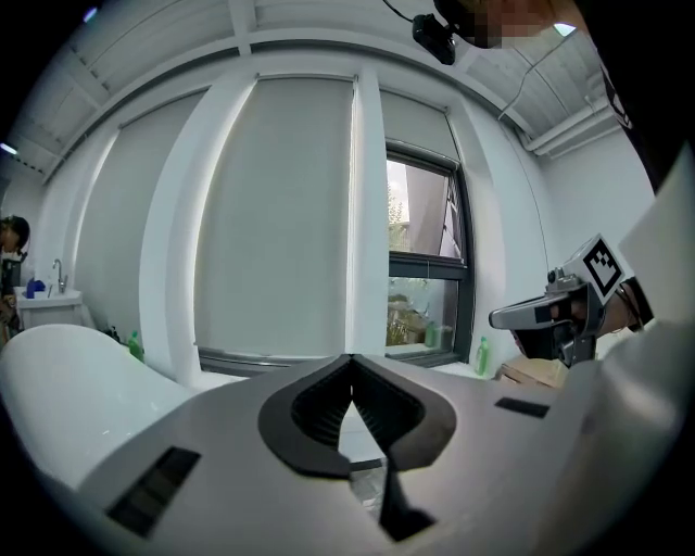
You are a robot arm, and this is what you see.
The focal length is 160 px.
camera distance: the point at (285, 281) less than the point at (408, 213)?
Yes
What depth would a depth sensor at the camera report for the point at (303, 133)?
72.1cm from the camera.
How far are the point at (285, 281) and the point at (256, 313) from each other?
The distance is about 19.1cm.
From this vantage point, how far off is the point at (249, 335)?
The depth is 64.6cm.
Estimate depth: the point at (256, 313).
65.8cm, roughly.
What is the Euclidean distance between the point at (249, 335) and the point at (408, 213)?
Roughly 122.2cm in a straight line.
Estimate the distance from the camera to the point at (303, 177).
Roughly 71.5cm.
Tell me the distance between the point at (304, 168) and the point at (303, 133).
Estimated: 26.5cm.
